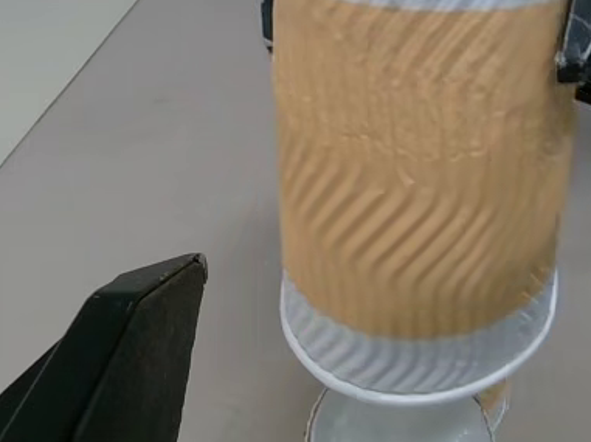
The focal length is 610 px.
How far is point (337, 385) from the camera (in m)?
0.127
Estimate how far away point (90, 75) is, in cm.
43.9
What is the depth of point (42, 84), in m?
0.430
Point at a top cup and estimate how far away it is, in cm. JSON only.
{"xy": [427, 112], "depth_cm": 9.1}
